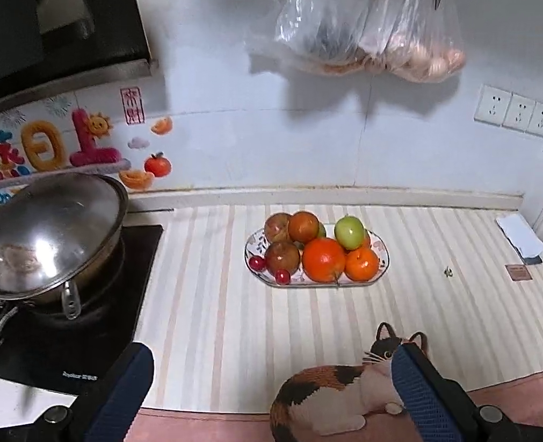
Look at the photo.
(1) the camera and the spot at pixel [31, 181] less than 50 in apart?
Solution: Yep.
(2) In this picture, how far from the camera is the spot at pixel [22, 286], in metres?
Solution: About 0.379 m.
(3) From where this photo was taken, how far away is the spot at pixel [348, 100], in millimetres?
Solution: About 619 mm.
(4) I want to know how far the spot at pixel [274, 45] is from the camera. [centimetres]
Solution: About 50.5 cm.
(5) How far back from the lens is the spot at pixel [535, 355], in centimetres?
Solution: About 44.8 cm.
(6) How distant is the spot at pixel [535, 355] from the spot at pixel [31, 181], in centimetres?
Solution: About 121.7 cm.
